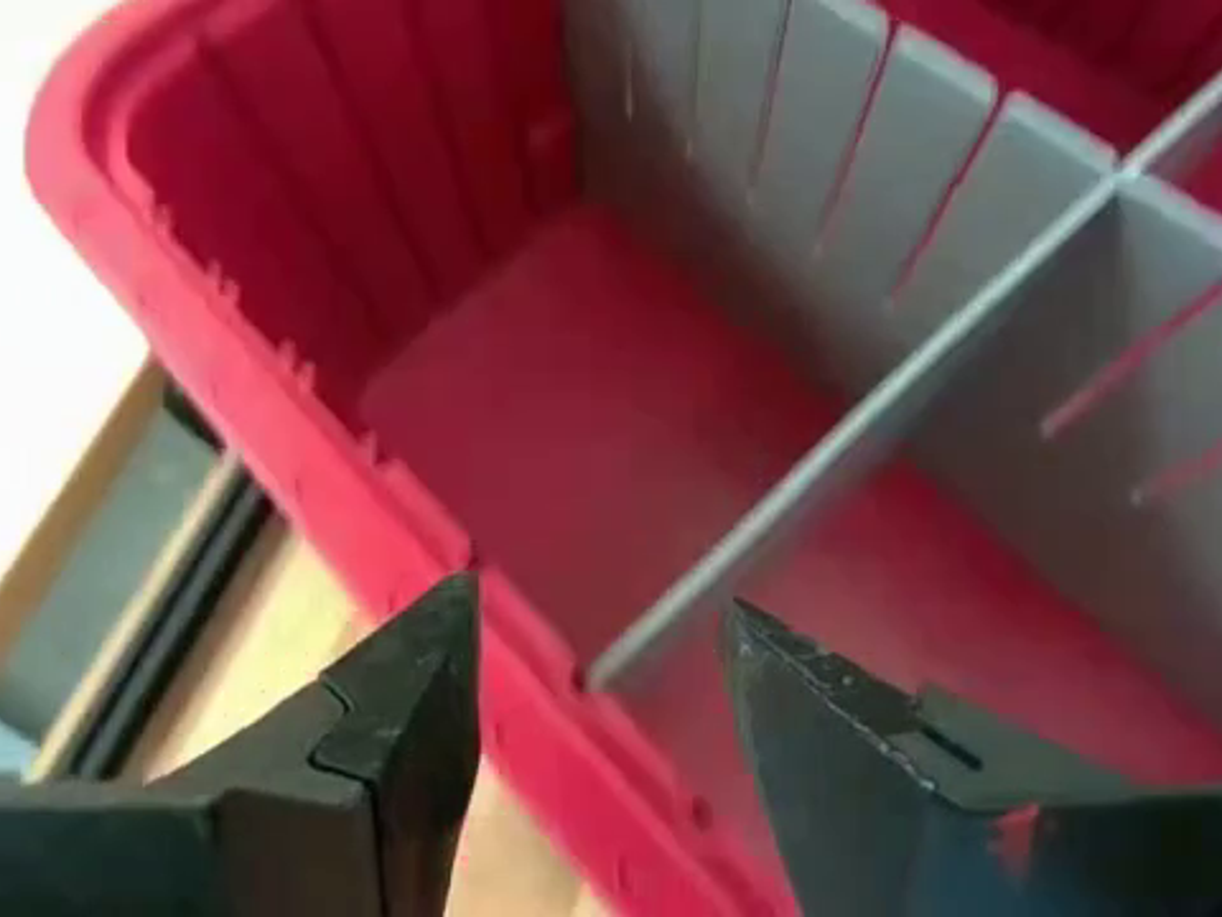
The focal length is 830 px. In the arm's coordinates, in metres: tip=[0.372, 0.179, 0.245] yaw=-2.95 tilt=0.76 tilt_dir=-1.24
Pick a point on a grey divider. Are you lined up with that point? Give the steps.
Grey divider: pixel (935, 90)
Going straight down, the gripper lands at: (607, 674)
Error right in the picture ~ 0.091 m
Error up in the picture ~ 0.146 m
Picture right, in the arm's axes = (cos(yaw), sin(yaw)) = (cos(-2.95), sin(-2.95)) = (-0.982, -0.190)
Picture up, in the arm's axes = (-sin(yaw), cos(yaw)) = (0.190, -0.982)
Move = error right * picture right + error up * picture up = 0.091 * (-0.982, -0.190) + 0.146 * (0.190, -0.982) = (-0.062, -0.161) m
New position = tip + move = (0.372, 0.179) + (-0.062, -0.161) = (0.310, 0.018) m
Distance to move = sqrt((-0.062)**2 + (-0.161)**2) = 0.173 m
Lined up (within 0.02 m)? 0.173 >= 0.02, so no
